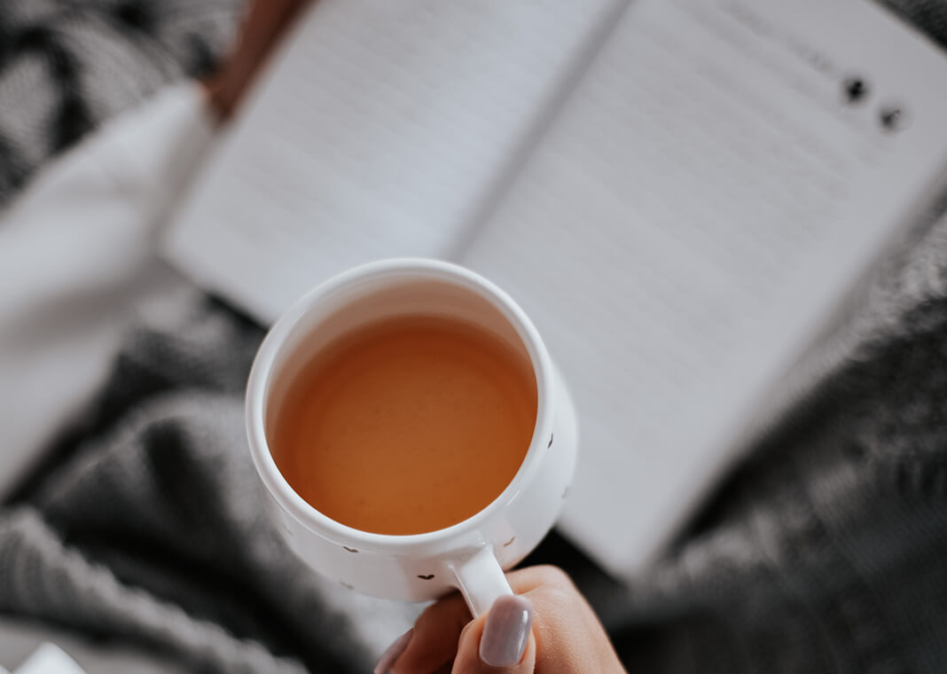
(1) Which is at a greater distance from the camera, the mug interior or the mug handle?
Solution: mug interior
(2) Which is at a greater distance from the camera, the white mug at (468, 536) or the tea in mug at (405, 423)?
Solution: tea in mug
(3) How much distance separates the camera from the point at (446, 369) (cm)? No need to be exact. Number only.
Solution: 37
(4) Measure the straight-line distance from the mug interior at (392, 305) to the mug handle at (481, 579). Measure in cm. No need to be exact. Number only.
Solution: 10
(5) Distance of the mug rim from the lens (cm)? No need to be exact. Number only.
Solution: 33
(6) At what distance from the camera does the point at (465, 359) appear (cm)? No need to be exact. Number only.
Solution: 37
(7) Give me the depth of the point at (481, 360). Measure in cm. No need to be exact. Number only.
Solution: 37
